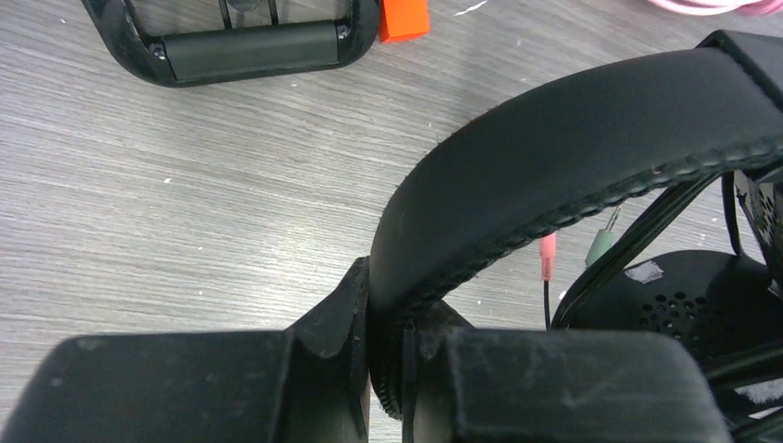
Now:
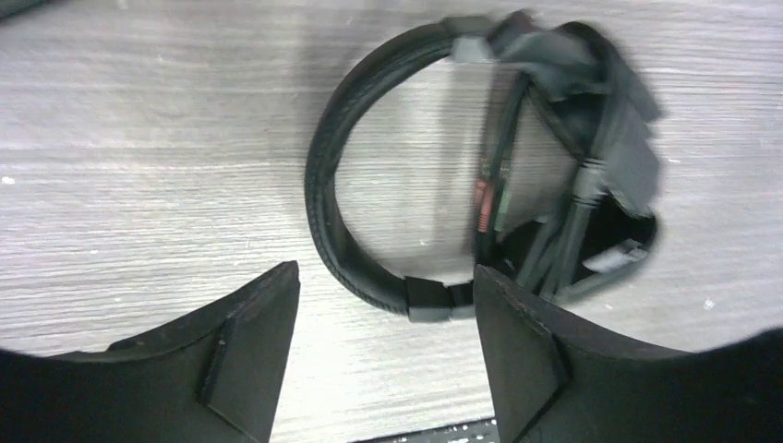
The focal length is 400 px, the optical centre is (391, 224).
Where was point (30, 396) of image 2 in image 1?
on the gripper
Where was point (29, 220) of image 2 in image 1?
[165, 212]
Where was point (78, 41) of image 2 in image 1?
[256, 100]
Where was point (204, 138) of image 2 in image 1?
[312, 180]
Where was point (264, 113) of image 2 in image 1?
[358, 171]
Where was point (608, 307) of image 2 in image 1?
hidden
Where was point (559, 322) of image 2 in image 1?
on the gripper
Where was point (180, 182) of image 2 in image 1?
[284, 207]
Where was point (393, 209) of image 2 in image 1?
hidden
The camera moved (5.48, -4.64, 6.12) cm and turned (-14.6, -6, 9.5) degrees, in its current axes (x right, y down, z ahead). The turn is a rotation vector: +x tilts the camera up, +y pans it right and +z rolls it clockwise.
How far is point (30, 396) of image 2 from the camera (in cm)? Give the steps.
In image 1: it moves with the camera, so can't triangulate
Depth ≈ 4.4 cm
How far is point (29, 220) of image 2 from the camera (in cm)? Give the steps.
In image 1: (165, 212)
Lens distortion: small
Corrected for the turn = (165, 212) rotated by (14.6, 6, -9.5) degrees = (205, 145)
Disparity in x = 205 − 29 = 176 px
Pixels from centre = 205 − 391 = -186 px
Depth = (focal length × move right − pixels from centre × move ahead) / disparity = (400 × 5.48 − (-186) × 6.12) / 176 = (2192 − (-1138.32)) / 176 = 3330.32 / 176 = 18.9 cm
